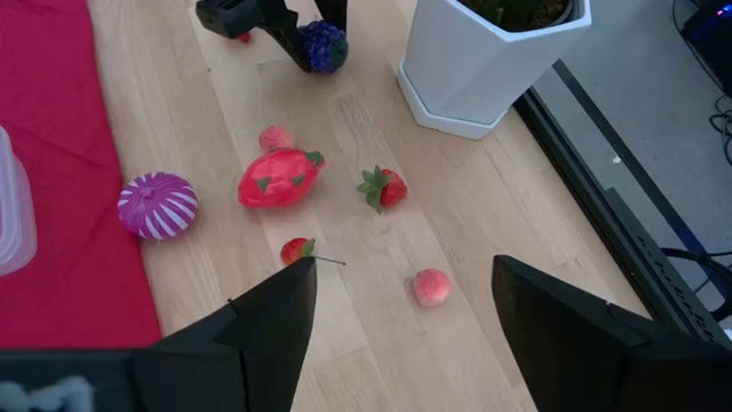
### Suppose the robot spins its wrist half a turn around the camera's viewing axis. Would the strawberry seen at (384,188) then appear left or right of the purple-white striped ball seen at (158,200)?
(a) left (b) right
a

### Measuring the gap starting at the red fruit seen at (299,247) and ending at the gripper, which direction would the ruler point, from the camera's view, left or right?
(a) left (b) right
b

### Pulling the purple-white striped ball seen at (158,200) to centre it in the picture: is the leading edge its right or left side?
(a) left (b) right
b

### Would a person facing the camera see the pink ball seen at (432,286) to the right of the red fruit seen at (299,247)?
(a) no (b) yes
a

